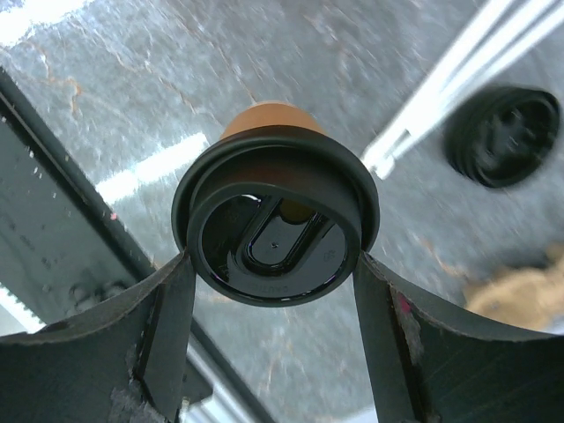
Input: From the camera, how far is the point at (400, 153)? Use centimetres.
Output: roughly 34.0 cm
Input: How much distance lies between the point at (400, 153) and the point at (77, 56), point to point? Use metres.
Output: roughly 0.297 m
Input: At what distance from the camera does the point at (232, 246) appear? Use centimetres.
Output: roughly 14.3 cm
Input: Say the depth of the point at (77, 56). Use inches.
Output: roughly 10.7 in
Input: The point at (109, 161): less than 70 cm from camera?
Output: yep
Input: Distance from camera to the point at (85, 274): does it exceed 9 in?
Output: yep
